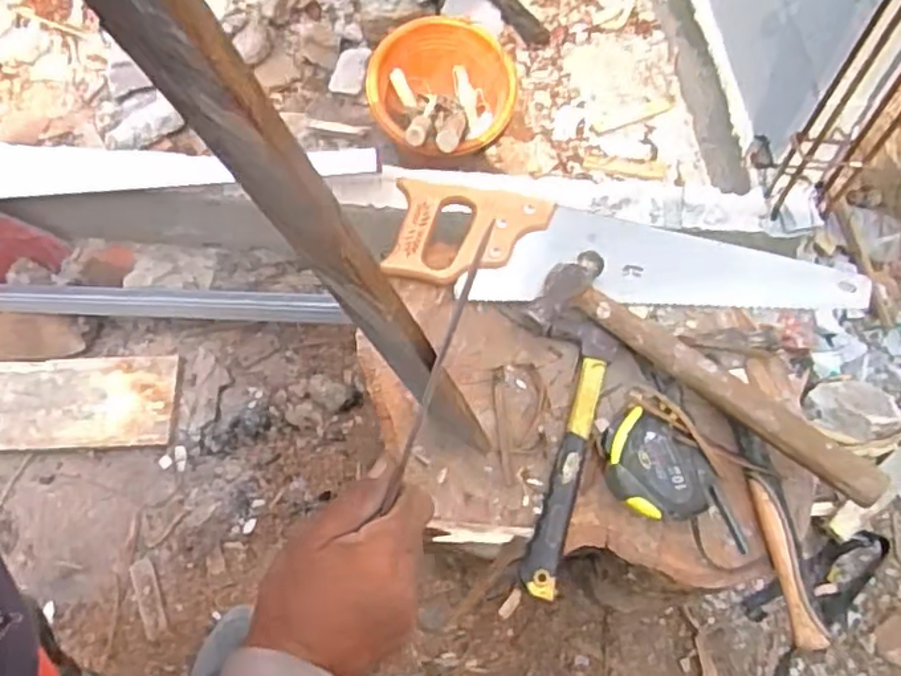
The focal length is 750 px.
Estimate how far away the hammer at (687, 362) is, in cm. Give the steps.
Opposite edges: (540, 291), (890, 483)
Actual span parallel to the image plane ~ 35.8 cm
Apparent span = sqrt((890 - 540)**2 + (483 - 291)**2) = 399 px
Depth = focal length * actual span / apparent span = 750 * 35.8 / 399 = 67.3 cm
